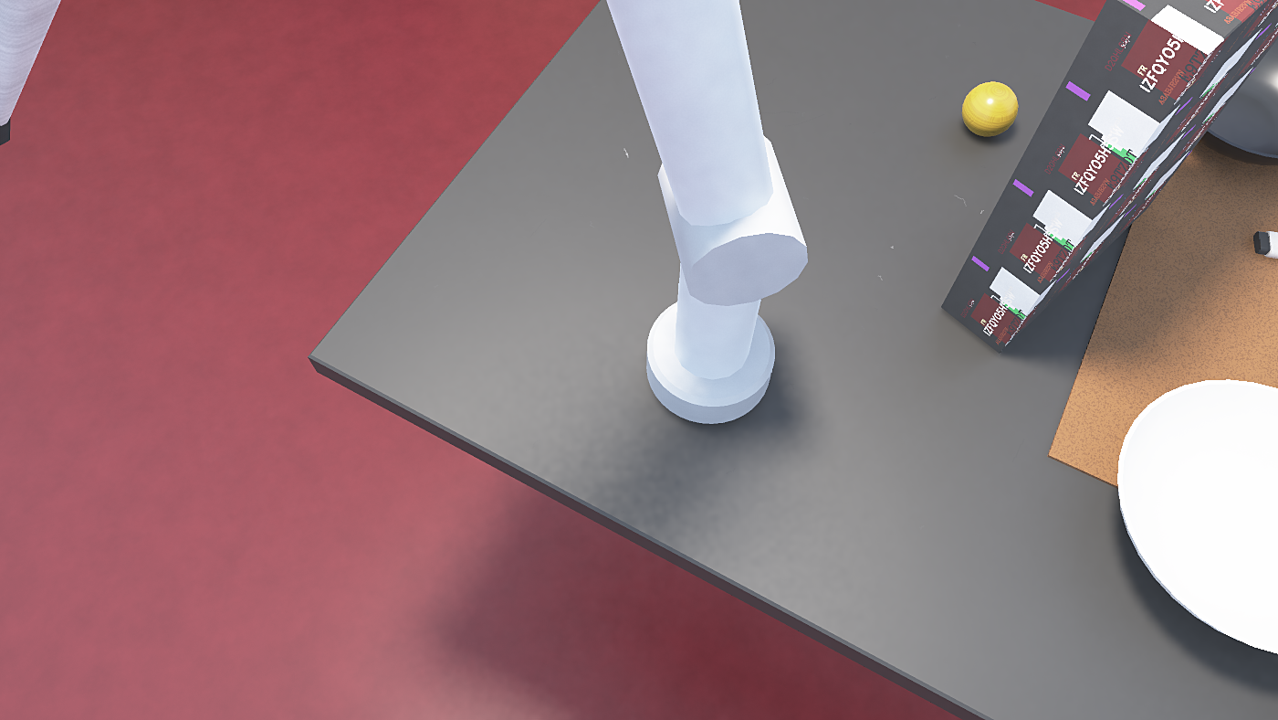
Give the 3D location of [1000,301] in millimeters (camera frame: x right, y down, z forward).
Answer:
(246, -40, 654)

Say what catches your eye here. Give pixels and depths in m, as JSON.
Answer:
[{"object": "plug", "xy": [1266, 243], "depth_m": 0.727}]

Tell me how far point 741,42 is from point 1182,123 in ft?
1.002

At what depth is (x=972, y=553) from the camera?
2.040 ft

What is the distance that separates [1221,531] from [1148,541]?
0.054 meters

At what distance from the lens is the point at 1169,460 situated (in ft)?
2.099

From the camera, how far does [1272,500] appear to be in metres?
0.632

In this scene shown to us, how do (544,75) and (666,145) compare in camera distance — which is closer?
(666,145)

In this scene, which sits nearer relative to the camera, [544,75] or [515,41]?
[544,75]

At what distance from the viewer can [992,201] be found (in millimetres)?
759

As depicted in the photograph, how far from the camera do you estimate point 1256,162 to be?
74.0 centimetres

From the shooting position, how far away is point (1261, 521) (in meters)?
0.626

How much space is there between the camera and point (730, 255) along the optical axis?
1.619 ft

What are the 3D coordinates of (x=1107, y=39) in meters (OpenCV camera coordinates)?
(0.232, -0.158, 0.473)

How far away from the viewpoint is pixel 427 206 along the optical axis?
5.746 ft

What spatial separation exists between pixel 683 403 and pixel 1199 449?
34.7cm

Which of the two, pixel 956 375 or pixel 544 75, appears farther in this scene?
pixel 544 75

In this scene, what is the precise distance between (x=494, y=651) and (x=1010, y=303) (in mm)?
972
